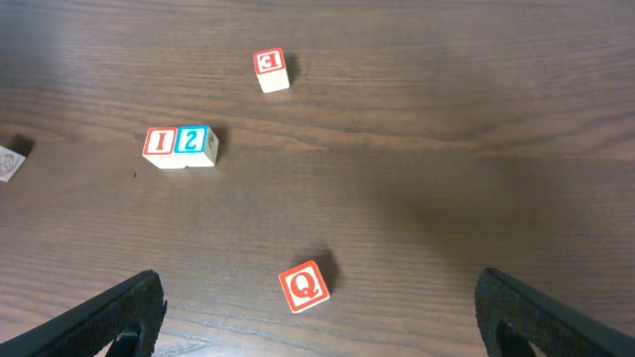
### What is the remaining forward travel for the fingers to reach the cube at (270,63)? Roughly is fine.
0.27 m

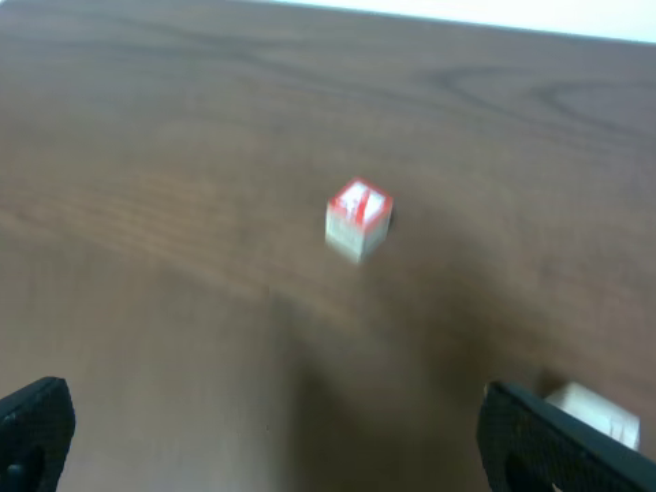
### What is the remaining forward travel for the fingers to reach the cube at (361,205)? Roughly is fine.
0.18 m

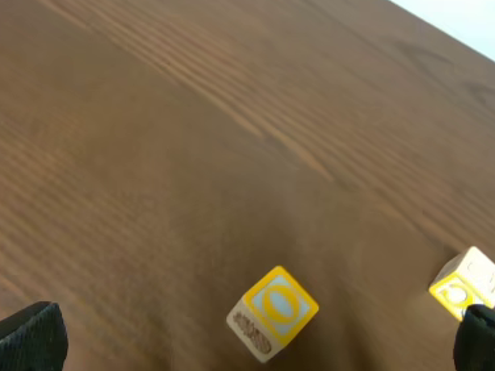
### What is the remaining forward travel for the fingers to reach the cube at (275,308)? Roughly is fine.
0.08 m

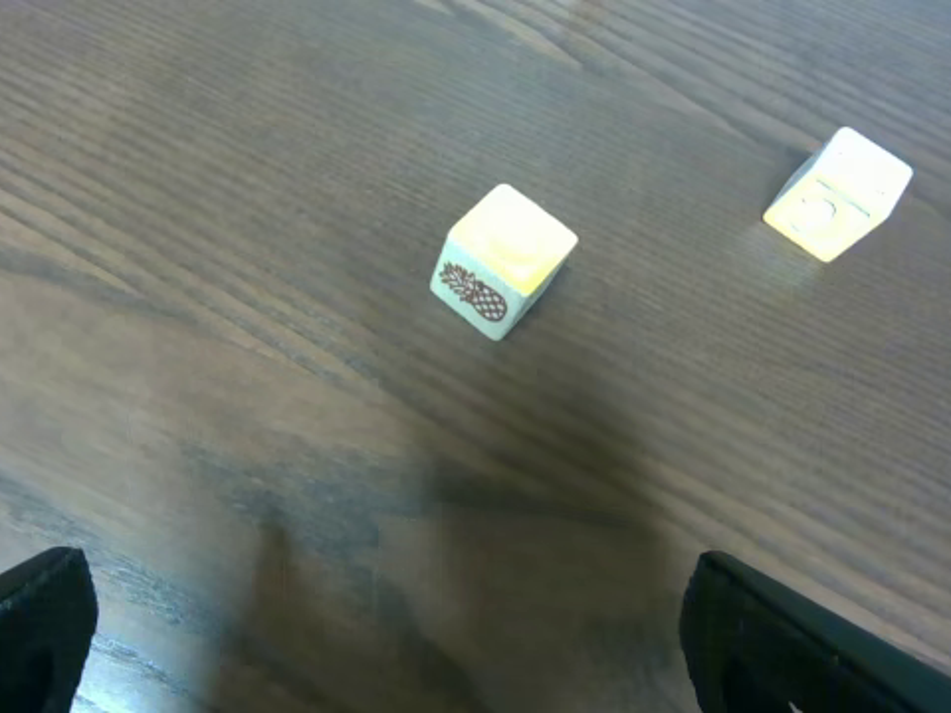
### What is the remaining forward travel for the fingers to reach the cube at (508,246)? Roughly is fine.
0.11 m

